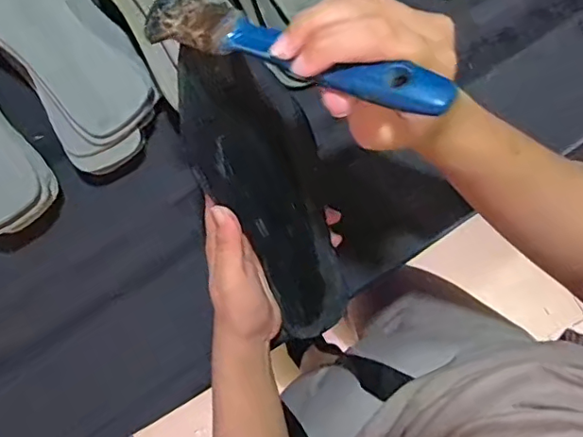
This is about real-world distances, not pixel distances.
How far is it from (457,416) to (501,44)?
342mm

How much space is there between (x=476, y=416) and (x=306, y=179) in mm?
174

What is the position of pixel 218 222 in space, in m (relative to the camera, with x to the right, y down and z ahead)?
(-0.048, 0.002, 0.345)

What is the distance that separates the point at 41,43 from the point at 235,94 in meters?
0.19

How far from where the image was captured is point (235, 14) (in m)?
0.25

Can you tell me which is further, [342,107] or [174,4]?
[174,4]

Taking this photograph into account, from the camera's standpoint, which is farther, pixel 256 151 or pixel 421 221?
pixel 421 221

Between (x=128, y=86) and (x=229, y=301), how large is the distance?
18.3cm

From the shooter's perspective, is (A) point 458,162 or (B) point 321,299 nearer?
(A) point 458,162

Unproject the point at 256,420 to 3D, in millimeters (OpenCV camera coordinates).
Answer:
(-25, 138, 373)

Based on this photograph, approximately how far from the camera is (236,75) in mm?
307

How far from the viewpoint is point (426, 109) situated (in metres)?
0.21

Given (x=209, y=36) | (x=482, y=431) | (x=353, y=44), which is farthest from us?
(x=482, y=431)

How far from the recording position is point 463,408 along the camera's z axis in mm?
301

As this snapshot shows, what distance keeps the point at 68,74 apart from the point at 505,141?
0.32 metres

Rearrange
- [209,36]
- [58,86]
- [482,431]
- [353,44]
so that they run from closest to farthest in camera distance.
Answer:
[353,44], [209,36], [482,431], [58,86]

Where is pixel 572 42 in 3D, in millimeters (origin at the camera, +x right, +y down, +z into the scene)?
(254, -161, 486)

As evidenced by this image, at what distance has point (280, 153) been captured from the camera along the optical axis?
0.34 m

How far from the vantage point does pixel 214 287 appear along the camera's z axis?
364 millimetres

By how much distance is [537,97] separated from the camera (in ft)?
1.63

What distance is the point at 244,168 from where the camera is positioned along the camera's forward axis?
33.9 cm

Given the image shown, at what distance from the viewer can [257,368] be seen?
1.259ft

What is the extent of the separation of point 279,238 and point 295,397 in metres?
0.27
